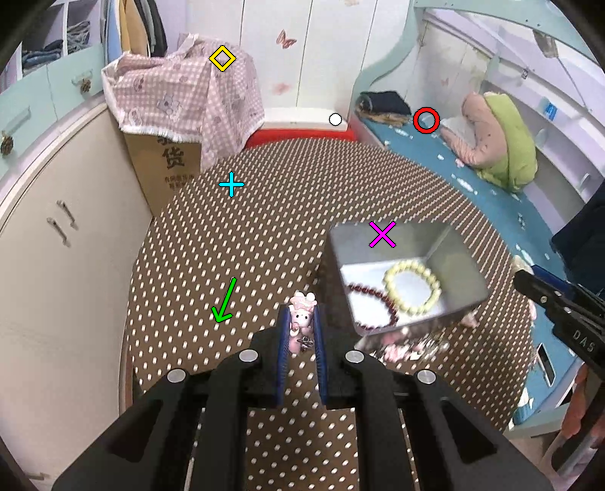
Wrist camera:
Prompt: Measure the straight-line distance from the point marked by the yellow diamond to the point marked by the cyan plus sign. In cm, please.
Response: 74.3

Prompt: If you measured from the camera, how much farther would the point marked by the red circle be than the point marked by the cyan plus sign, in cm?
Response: 113.4

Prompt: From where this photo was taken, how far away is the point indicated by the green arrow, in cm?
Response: 20.5

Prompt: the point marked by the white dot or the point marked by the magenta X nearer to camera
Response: point marked by the magenta X

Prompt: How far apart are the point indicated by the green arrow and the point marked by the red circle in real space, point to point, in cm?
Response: 195.0

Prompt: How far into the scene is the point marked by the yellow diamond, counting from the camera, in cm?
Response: 65.6

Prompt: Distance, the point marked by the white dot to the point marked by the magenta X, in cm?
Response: 141.5

